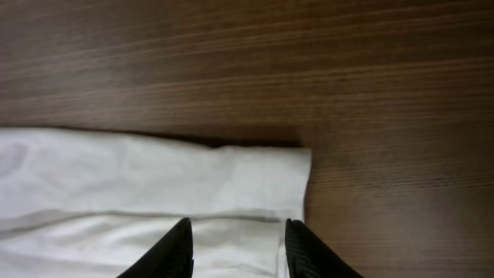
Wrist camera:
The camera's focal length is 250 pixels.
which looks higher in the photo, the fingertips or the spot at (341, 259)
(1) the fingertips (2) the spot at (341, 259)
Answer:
1
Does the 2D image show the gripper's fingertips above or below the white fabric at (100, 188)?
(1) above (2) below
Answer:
2
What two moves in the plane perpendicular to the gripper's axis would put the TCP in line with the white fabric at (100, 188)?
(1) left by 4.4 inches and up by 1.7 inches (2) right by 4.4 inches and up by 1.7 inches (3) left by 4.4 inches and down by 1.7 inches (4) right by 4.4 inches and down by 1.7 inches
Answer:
3
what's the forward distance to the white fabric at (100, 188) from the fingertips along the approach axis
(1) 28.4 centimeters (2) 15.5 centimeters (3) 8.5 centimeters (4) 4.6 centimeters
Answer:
3
